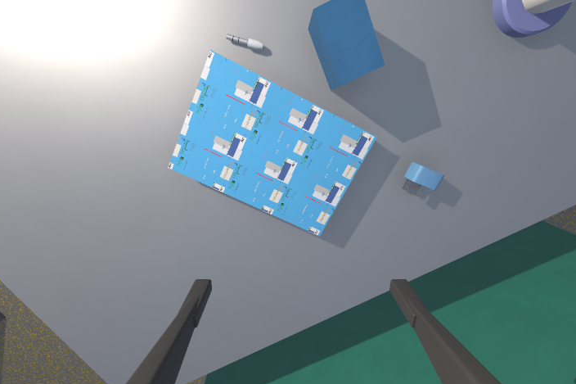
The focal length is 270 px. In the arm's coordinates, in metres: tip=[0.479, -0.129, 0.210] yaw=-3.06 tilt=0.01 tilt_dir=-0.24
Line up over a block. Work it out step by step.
Block: pixel (344, 41)
Going straight down, the gripper lands at: (291, 179)
Error right in the image: about 0.057 m
Error up in the image: about 0.168 m
Image right, in the arm's axes = (cos(yaw), sin(yaw)) = (cos(-3.06), sin(-3.06)) = (-0.997, -0.082)
Image up, in the arm's axes = (-sin(yaw), cos(yaw)) = (0.082, -0.997)
Move = error right * image right + error up * image up = 0.057 * (-0.997, -0.082) + 0.168 * (0.082, -0.997) = (-0.043, -0.172) m
Target = tip + move = (0.479, -0.129) + (-0.043, -0.172) = (0.436, -0.301) m
Distance to move = sqrt((-0.043)^2 + (-0.172)^2) = 0.177 m
Lined up before moving (within 0.02 m)? 0.177 >= 0.02, so no
